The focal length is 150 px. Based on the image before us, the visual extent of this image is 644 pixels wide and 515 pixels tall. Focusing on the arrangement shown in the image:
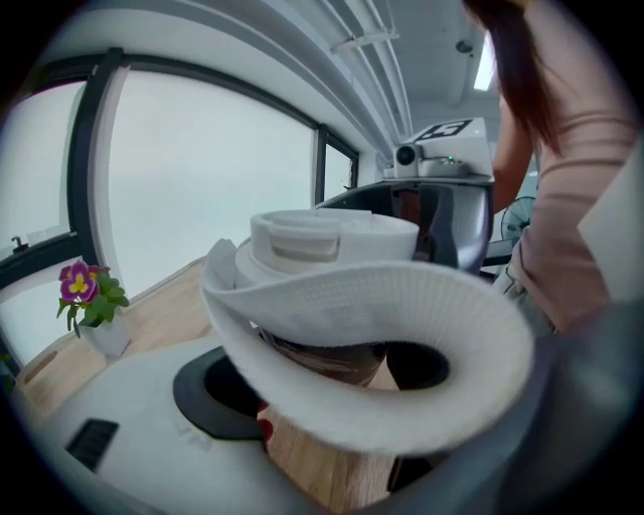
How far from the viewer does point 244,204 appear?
2.954 ft

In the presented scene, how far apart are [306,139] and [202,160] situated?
3.139ft

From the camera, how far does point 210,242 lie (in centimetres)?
77.1

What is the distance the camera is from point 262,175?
37.51 inches

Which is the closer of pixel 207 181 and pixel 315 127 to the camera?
pixel 207 181

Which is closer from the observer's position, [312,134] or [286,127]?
[286,127]

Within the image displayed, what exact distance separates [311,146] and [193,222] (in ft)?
4.029

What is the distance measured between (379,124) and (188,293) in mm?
2238

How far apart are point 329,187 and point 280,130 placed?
79.8 cm

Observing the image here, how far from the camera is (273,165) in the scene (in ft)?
3.298

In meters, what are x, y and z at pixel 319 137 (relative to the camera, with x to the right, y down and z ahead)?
(-0.050, -1.177, 1.272)

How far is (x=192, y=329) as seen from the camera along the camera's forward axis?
0.201m

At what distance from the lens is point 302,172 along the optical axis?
4.186ft

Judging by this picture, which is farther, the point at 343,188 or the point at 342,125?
the point at 343,188

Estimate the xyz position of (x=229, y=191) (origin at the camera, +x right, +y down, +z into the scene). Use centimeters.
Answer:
(-57.7, -39.6, 79.8)

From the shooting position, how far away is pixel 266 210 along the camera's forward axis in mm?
1054

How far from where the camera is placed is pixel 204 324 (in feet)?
0.720
